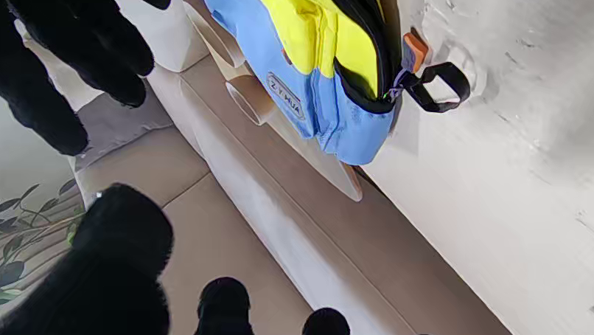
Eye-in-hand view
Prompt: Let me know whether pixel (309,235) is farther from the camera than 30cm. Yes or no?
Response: yes

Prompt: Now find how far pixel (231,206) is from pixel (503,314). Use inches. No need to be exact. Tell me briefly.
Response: Straight-line distance, pixel (503,314) to pixel (231,206): 17in.

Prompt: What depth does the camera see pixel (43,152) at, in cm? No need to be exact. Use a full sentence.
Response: The estimated depth of pixel (43,152) from the camera is 85cm.

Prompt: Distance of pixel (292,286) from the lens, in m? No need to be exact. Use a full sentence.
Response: Along the camera's viewing axis, pixel (292,286) is 0.58m out.

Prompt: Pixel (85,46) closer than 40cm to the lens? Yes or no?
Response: yes

